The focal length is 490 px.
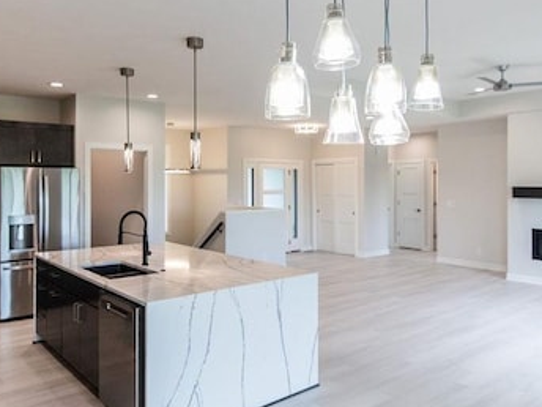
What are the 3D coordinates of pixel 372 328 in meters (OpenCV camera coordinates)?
(1.00, 1.24, 5.01)

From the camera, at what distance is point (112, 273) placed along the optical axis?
3972 millimetres

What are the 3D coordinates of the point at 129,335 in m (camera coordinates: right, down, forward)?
(-0.81, 0.75, 2.83)

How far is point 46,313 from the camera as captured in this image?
4.31 meters

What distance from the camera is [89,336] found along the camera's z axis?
3.48 metres

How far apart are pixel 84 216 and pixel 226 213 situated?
5.90ft

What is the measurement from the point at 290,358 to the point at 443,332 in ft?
7.08

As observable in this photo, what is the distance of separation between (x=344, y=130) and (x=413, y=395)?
2.16 m

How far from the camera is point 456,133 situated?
28.0 ft

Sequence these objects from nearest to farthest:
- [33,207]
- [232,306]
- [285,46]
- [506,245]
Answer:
[285,46] → [232,306] → [33,207] → [506,245]

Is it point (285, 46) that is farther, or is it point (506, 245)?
point (506, 245)

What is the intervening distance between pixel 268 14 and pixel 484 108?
206 inches

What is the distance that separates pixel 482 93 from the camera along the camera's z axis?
6713 millimetres

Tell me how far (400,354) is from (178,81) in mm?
3495

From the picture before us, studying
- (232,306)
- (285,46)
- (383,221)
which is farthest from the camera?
(383,221)

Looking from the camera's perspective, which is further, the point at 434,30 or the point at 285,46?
the point at 434,30

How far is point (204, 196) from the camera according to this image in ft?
31.8

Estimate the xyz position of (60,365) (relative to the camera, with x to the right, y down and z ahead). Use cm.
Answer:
(-171, 130, 400)

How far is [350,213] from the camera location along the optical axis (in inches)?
388

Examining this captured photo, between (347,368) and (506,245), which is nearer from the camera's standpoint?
(347,368)

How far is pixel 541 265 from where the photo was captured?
710 cm

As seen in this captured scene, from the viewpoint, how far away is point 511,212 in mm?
7325

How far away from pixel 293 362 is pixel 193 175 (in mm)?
7002
